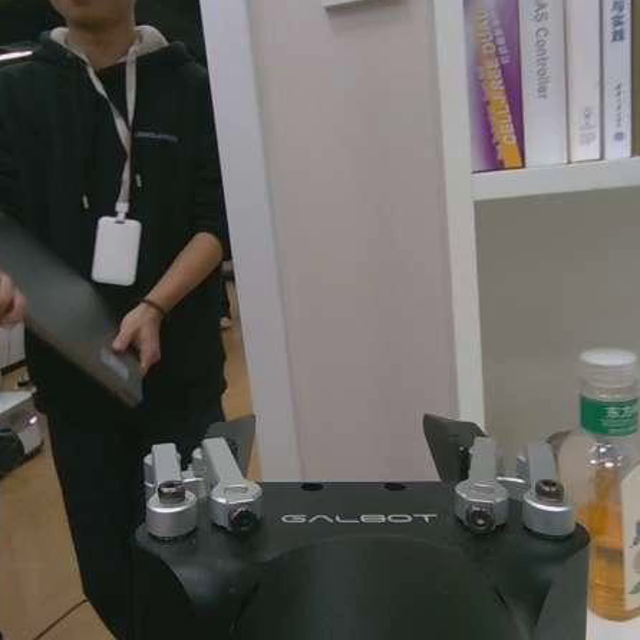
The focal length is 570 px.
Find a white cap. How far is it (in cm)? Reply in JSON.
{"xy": [607, 368], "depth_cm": 40.6}
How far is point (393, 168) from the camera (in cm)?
62.2
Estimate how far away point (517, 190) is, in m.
0.373
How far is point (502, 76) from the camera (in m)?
0.413
